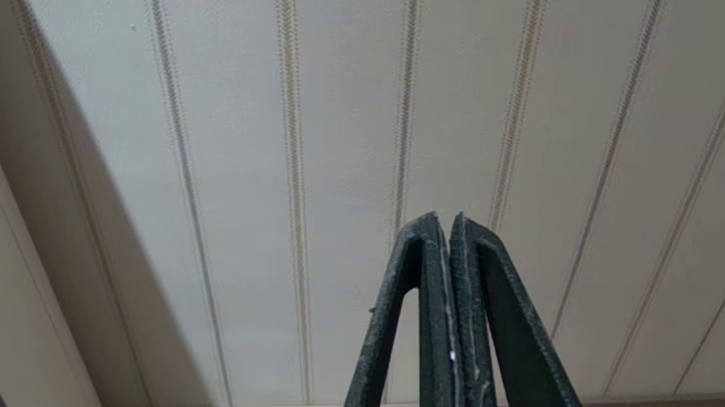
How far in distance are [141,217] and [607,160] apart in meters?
0.61

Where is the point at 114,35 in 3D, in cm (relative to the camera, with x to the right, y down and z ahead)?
(-26.5, -18.0, 72.3)

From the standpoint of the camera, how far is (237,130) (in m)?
0.80

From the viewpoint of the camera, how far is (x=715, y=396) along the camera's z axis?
1.15 metres

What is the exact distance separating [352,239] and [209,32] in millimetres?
334

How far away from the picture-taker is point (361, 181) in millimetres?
843

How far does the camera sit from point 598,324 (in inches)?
40.01

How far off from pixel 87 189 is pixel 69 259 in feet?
0.43

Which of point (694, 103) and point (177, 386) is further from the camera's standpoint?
point (177, 386)

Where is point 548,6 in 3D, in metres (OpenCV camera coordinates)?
(0.198, -0.208, 0.697)

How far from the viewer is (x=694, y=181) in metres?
0.84

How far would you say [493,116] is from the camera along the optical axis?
2.567 ft

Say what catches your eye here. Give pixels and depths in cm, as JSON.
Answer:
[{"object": "panelled wall", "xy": [545, 99], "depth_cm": 76.6}]

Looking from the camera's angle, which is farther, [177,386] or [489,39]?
[177,386]

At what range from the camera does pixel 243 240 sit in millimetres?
902

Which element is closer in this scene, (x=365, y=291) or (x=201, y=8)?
(x=201, y=8)

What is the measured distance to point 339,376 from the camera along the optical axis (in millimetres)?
1086

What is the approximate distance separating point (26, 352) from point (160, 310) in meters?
0.22
